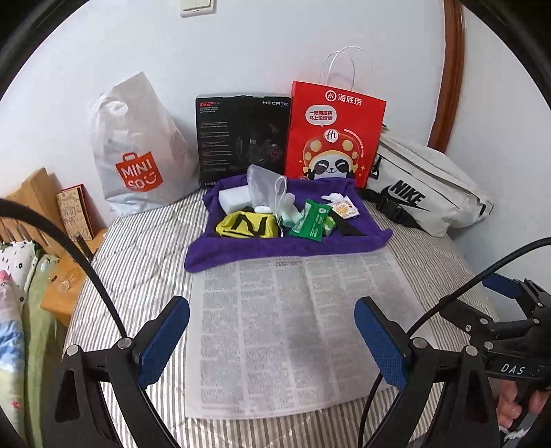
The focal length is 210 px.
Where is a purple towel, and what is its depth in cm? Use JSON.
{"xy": [209, 251], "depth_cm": 33.8}
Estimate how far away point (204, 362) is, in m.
0.228
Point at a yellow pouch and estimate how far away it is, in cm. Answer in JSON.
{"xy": [240, 224], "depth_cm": 39.2}
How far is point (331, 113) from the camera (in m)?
0.407
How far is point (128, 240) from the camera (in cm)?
37.6
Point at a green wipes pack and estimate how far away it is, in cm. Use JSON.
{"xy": [309, 227], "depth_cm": 37.0}
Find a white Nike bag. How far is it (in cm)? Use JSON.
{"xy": [412, 176], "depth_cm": 43.2}
